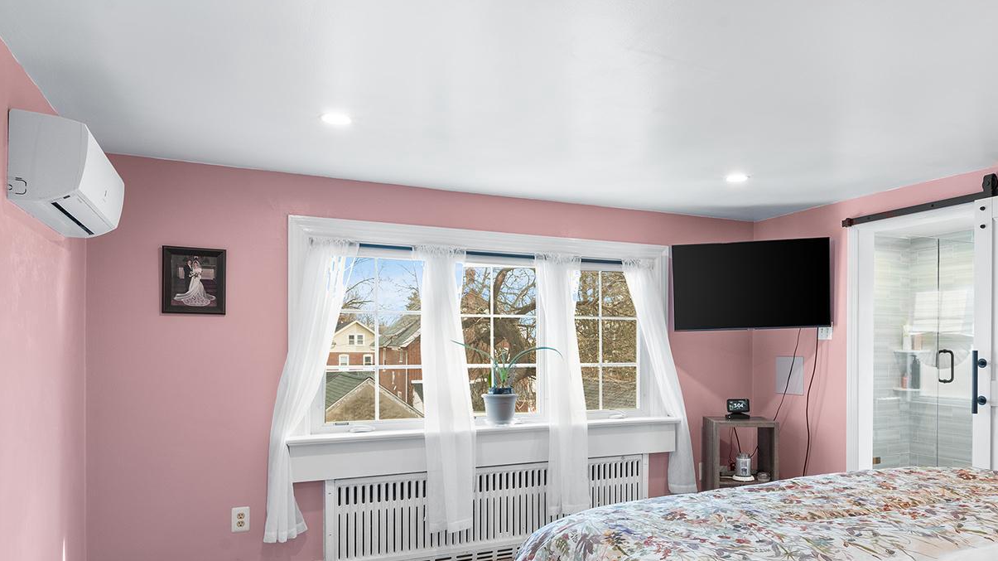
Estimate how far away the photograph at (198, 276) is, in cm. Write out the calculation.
Opposite edges: (194, 247), (194, 314)
Real size ~ 31.2 cm
Size in the image = 314 - 247 = 67 px
Focal length ~ 660 px
Distance = focal length * real size / size in the image = 660 * 31.2 / 67 = 307.3 cm
